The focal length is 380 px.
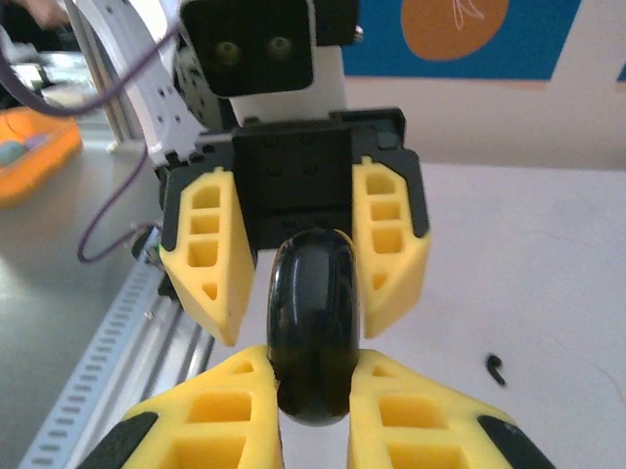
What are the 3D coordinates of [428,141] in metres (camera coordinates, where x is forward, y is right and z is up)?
(0.745, 0.232, 0.179)

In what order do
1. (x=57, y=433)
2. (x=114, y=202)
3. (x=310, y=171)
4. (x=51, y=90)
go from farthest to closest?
(x=51, y=90)
(x=114, y=202)
(x=57, y=433)
(x=310, y=171)

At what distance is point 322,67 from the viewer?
0.157 meters

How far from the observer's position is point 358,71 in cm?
66.6

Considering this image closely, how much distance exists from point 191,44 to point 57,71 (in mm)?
1207

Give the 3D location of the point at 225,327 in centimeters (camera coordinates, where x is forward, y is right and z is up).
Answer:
(12.3, -2.7, -3.0)

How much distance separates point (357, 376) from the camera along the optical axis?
0.077 meters

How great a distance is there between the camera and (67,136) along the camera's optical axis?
0.674 m

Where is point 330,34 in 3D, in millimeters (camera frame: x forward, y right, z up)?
(136, 7, 71)

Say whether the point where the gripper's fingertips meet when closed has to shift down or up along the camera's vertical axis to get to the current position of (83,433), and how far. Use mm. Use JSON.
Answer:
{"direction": "down", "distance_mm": 149}

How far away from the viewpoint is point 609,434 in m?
0.342

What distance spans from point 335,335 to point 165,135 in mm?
382

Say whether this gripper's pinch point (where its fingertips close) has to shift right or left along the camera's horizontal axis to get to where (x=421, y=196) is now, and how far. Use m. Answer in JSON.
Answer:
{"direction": "right", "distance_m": 0.039}

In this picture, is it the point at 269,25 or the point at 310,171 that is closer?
the point at 269,25

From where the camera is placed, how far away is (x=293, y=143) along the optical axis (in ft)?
0.542

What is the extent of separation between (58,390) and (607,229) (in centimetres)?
72.7

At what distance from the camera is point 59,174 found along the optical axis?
673mm

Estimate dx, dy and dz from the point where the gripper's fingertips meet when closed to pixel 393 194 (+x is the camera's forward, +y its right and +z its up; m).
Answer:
(0.045, 0.029, 0.048)

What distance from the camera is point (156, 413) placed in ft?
0.206

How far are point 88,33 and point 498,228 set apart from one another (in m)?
0.718

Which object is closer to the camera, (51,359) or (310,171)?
(310,171)

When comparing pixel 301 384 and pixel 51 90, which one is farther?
pixel 51 90

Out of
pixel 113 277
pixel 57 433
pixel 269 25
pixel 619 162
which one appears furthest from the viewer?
pixel 619 162

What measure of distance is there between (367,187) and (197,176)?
0.220 feet

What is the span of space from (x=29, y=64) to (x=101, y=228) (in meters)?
0.875

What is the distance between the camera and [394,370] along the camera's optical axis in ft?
0.260

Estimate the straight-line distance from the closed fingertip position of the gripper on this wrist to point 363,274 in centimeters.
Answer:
4.1
